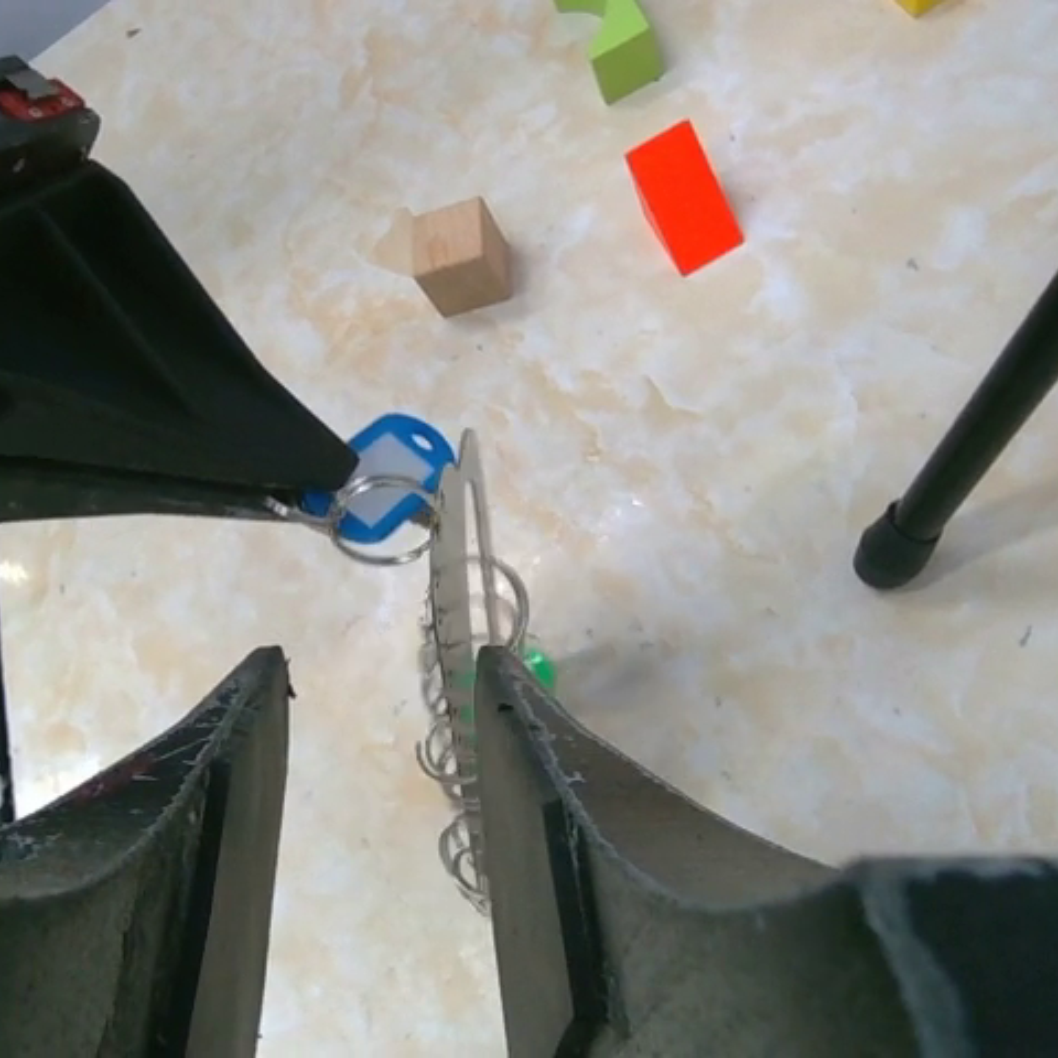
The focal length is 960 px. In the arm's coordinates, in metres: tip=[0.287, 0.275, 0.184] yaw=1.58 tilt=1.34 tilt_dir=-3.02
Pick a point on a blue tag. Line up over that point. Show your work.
Blue tag: pixel (404, 450)
Where the gripper would land: (615, 824)
Error right in the image ≈ -0.014 m
Error up in the image ≈ 0.064 m
Image right, in the arm's axes = (cos(yaw), sin(yaw)) = (cos(1.58), sin(1.58)) = (-0.009, 1.000)
Image up, in the arm's axes = (-sin(yaw), cos(yaw)) = (-1.000, -0.009)
Move = error right × image right + error up × image up = -0.014 × (-0.009, 1.000) + 0.064 × (-1.000, -0.009) = (-0.064, -0.015) m
Goal = tip + move = (0.287, 0.275) + (-0.064, -0.015) = (0.223, 0.260) m
Length of the move = √((-0.064)² + (-0.015)²) = 0.066 m
Already lined up (within 0.02 m)? 0.066 ≥ 0.02, so no
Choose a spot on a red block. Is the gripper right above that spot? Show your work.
Red block: pixel (684, 199)
Where the gripper would land: (615, 824)
Error right in the image ≈ 0.049 m
Error up in the image ≈ 0.212 m
Image right, in the arm's axes = (cos(yaw), sin(yaw)) = (cos(1.58), sin(1.58)) = (-0.009, 1.000)
Image up, in the arm's axes = (-sin(yaw), cos(yaw)) = (-1.000, -0.009)
Move = error right × image right + error up × image up = 0.049 × (-0.009, 1.000) + 0.212 × (-1.000, -0.009) = (-0.212, 0.047) m
Goal = tip + move = (0.287, 0.275) + (-0.212, 0.047) = (0.075, 0.322) m
Length of the move = √((-0.212)² + 0.047²) = 0.217 m
Lined up (within 0.02 m)? 0.217 ≥ 0.02, so no
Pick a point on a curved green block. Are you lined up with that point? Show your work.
Curved green block: pixel (624, 54)
Where the gripper would land: (615, 824)
Error right in the image ≈ 0.036 m
Error up in the image ≈ 0.291 m
Image right, in the arm's axes = (cos(yaw), sin(yaw)) = (cos(1.58), sin(1.58)) = (-0.009, 1.000)
Image up, in the arm's axes = (-sin(yaw), cos(yaw)) = (-1.000, -0.009)
Move = error right × image right + error up × image up = 0.036 × (-0.009, 1.000) + 0.291 × (-1.000, -0.009) = (-0.291, 0.033) m
Goal = tip + move = (0.287, 0.275) + (-0.291, 0.033) = (-0.004, 0.308) m
Length of the move = √((-0.291)² + 0.033²) = 0.293 m
Lined up (within 0.02 m)? 0.293 ≥ 0.02, so no
